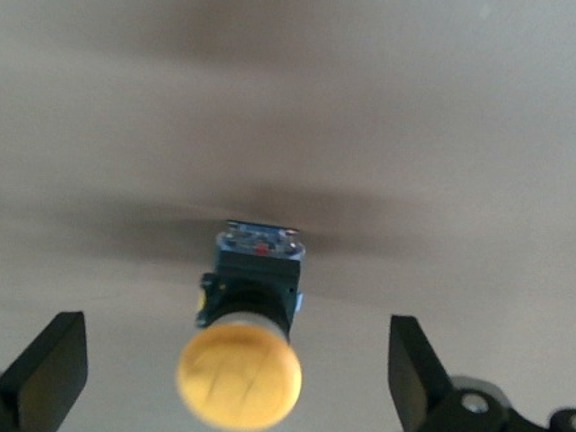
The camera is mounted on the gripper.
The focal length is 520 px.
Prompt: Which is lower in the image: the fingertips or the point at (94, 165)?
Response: The fingertips are lower in the image.

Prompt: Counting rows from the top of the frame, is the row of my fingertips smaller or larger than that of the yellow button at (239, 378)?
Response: The row number is smaller for the fingertips.

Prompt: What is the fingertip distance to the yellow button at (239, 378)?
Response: The fingertips are 1.5 centimeters from the yellow button at (239, 378).

